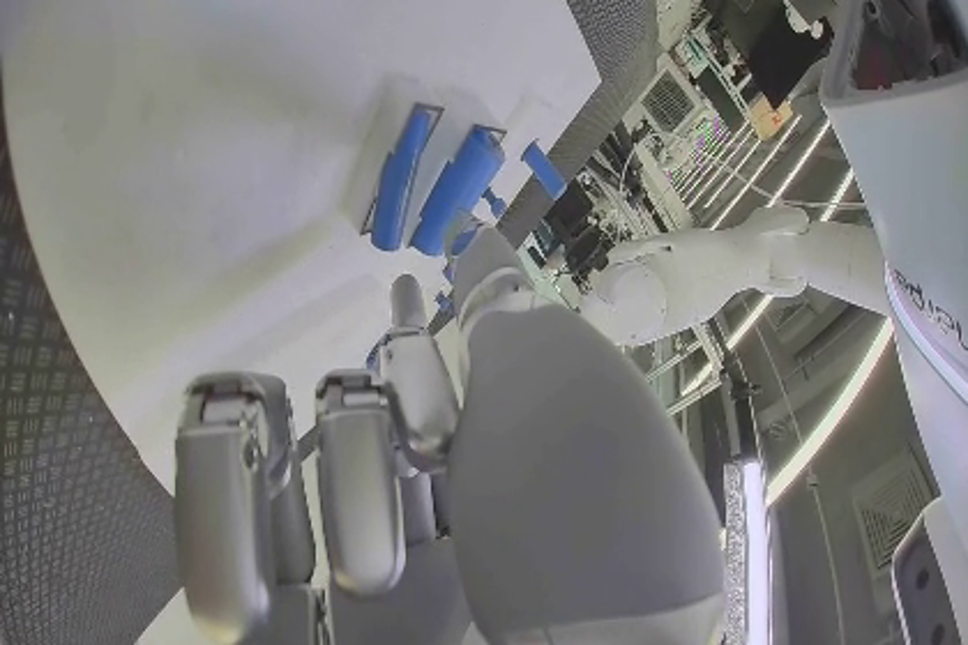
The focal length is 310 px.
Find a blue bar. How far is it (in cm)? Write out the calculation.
Position in the image: (399, 171)
Edges: (379, 247), (421, 108)
Apparent size = sqrt((421 - 379)^2 + (247 - 108)^2) = 145 px
Actual size: about 5.3 cm
Distance = focal length * actual size / apparent size = 310 * 5.3 / 145 = 11.3 cm
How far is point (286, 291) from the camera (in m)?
0.131
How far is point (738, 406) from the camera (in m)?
0.612
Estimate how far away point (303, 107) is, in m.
0.075
